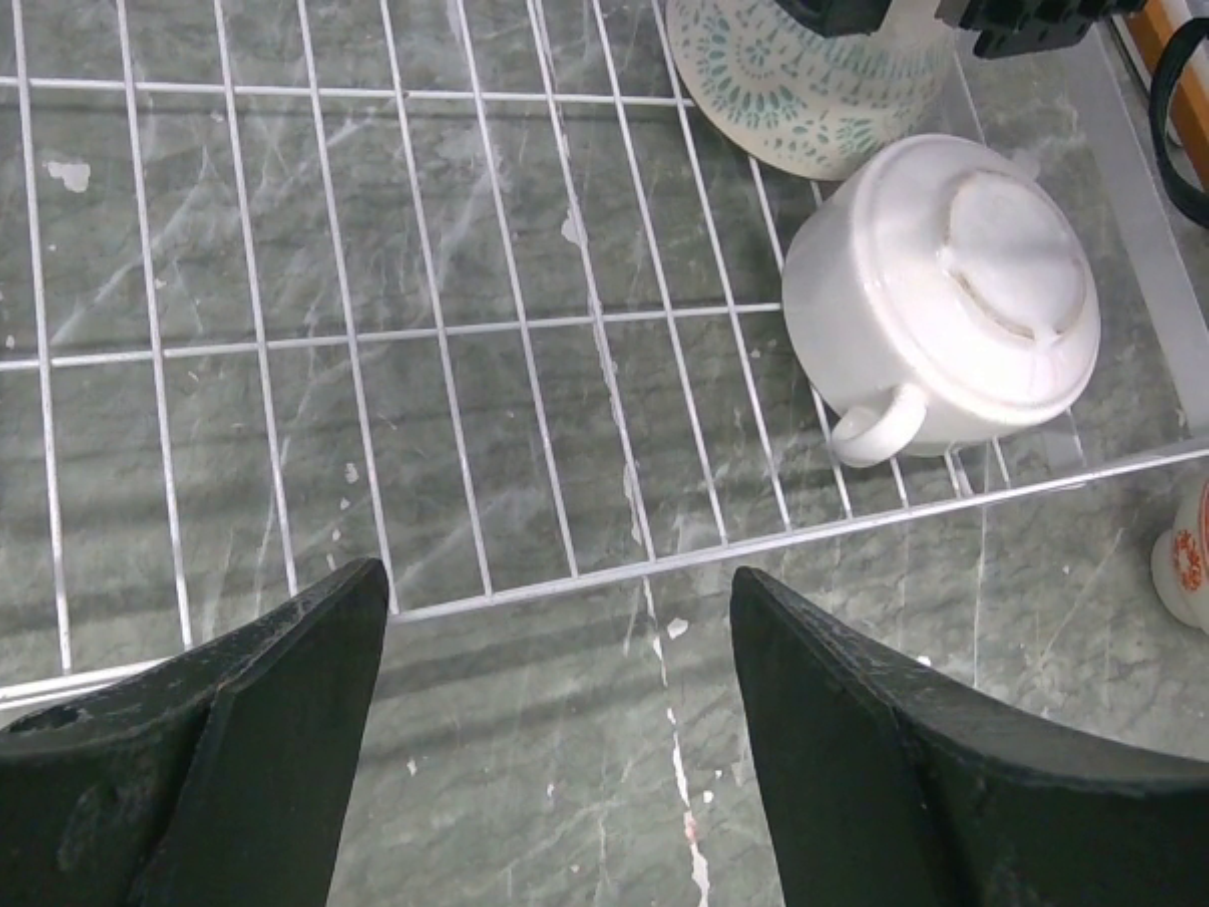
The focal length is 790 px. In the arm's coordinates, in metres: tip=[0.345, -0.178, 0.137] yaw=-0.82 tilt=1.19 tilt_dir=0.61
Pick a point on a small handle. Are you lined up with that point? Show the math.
Small handle: at (869, 440)
Where the gripper would land if lowered straight down: (450, 646)
Error right in the image ≈ 0.116 m
Error up in the image ≈ 0.061 m
Image right, in the arm's axes = (cos(yaw), sin(yaw)) = (cos(-0.82), sin(-0.82)) = (0.682, -0.731)
Image up, in the arm's axes = (-sin(yaw), cos(yaw)) = (0.731, 0.682)
Move = error right × image right + error up × image up = 0.116 × (0.682, -0.731) + 0.061 × (0.731, 0.682) = (0.124, -0.043) m
Goal = tip + move = (0.345, -0.178) + (0.124, -0.043) = (0.469, -0.221) m
Distance to move = √(0.124² + (-0.043)²) = 0.131 m
Lined up (within 0.02 m)? 0.131 ≥ 0.02, so no
